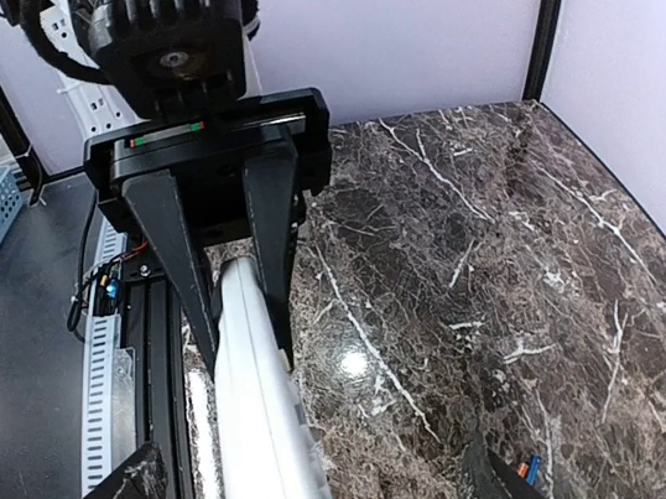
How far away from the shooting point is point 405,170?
0.633m

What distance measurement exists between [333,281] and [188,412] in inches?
8.86

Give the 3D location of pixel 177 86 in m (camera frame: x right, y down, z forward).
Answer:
(-0.044, -0.047, 0.109)

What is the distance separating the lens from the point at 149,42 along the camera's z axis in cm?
8.3

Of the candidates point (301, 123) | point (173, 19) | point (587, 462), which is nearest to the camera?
point (173, 19)

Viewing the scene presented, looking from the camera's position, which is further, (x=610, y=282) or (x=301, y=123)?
(x=610, y=282)

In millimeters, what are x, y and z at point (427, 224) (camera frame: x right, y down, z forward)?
(127, -33, 559)

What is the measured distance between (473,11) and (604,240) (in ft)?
1.507

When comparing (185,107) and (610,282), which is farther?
(610,282)

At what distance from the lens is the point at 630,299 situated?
46.4 centimetres

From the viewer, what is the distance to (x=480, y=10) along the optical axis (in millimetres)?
665

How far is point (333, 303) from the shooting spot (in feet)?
1.590

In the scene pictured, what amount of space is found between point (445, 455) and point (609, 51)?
2.251ft

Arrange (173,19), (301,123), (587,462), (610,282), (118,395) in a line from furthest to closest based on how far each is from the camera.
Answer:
(610,282) → (118,395) → (587,462) → (301,123) → (173,19)

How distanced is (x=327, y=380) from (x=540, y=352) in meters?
0.240

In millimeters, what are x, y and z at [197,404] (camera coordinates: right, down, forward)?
(-140, 162, 407)

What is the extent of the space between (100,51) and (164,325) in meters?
0.439

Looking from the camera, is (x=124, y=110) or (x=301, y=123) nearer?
(x=301, y=123)

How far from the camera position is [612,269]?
1.627 feet

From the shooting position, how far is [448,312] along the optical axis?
47.0 cm

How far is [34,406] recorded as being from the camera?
0.392 m

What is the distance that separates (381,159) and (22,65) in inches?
24.10

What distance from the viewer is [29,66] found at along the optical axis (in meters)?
0.519
